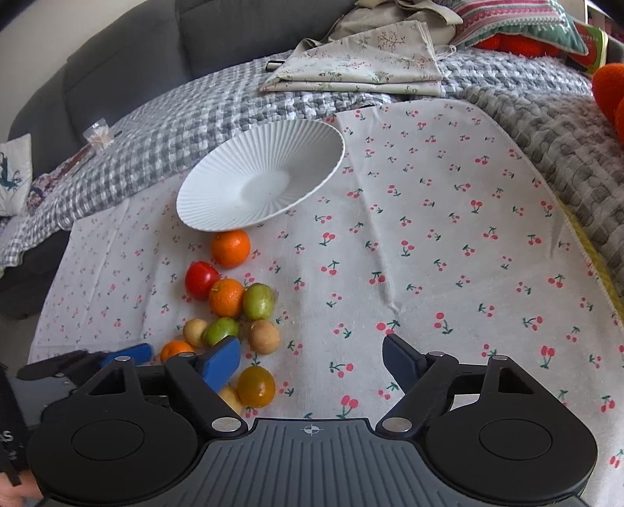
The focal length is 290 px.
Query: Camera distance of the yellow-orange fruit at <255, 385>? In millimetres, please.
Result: Approximately 197 mm.
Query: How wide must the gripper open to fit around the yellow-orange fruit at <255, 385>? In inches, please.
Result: Approximately 1.2 in.
